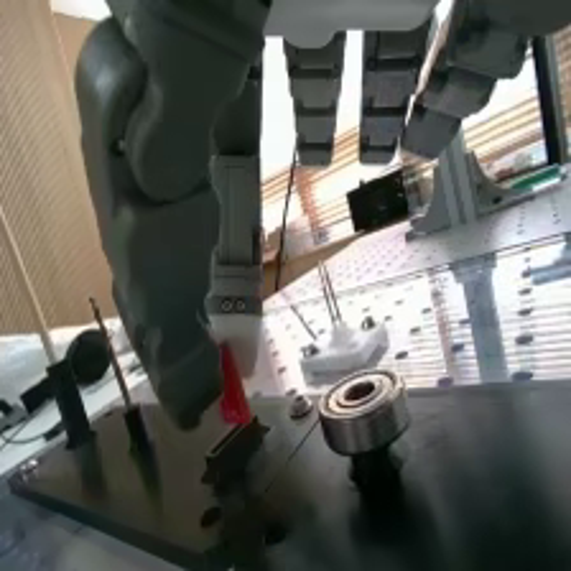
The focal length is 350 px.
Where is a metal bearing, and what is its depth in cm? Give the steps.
Location: (363, 411)
Edges: (322, 422), (406, 401)
Size in the image = √((406 − 322)² + (422 − 401)²) = 87 px
True size ≈ 2.2 cm
Distance = focal length × true size ÷ size in the image = 350 × 2.2 ÷ 87 = 8.9 cm
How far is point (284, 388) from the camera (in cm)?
18.8
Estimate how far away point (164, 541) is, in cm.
10.3
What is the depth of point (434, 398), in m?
0.113
